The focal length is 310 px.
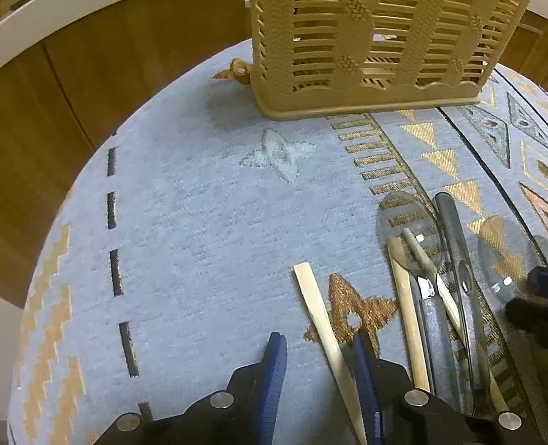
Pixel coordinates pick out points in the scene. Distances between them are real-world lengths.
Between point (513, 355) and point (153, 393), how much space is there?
0.18 metres

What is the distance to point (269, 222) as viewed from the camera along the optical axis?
15.6 cm

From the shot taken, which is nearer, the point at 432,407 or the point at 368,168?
the point at 432,407

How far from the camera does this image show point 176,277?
144mm

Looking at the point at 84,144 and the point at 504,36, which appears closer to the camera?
the point at 504,36

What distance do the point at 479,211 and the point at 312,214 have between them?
0.10 m

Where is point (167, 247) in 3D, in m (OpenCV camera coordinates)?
(-0.055, 0.011, 0.153)

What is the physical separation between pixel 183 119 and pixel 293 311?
149 millimetres

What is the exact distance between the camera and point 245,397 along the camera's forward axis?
0.244ft

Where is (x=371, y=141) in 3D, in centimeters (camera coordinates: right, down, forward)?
(5.9, -5.1, 18.2)

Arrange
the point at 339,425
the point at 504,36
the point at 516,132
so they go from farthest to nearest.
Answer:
the point at 516,132
the point at 504,36
the point at 339,425

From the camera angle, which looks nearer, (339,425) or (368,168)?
(339,425)

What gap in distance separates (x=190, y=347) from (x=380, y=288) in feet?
0.30

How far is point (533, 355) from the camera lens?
108 mm

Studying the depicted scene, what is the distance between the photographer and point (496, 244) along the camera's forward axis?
0.14 metres

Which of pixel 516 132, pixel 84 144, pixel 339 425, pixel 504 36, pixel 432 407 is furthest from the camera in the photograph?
pixel 84 144

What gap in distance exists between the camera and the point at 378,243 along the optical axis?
0.15 meters

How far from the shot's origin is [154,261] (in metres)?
0.15

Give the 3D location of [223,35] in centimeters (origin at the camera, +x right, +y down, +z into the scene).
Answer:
(-6.6, -22.1, 31.7)

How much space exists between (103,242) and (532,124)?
342 millimetres

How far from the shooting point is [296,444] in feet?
0.34

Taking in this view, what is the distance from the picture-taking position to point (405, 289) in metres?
0.13

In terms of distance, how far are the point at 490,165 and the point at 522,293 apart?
0.302 ft
